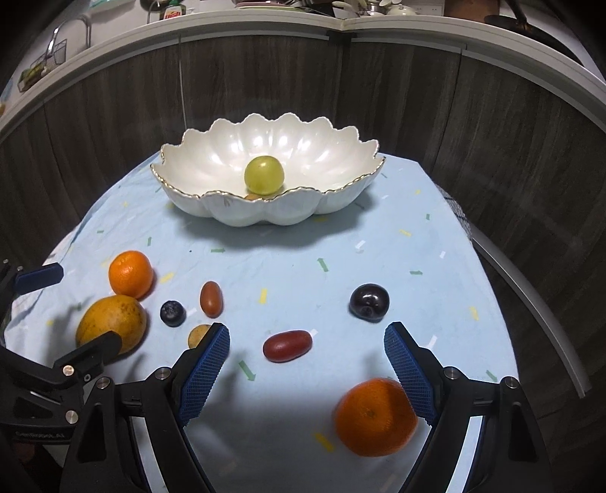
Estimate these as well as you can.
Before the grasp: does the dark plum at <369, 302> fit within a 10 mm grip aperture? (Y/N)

N

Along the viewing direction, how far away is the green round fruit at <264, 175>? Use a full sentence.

The green round fruit at <264, 175> has a depth from the camera of 24.7 cm.

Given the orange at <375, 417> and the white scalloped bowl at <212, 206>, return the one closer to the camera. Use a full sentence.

Comparing the orange at <375, 417> with the white scalloped bowl at <212, 206>, the nearer to the camera is the orange.

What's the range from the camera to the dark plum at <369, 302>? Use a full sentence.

The camera sees the dark plum at <369, 302> at a depth of 15.9 cm.

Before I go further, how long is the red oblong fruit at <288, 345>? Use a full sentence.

The span of the red oblong fruit at <288, 345> along its longest direction is 3.3 cm.

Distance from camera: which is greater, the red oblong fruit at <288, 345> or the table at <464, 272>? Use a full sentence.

Given the red oblong fruit at <288, 345> and the table at <464, 272>, the farther one from the lens is the table.

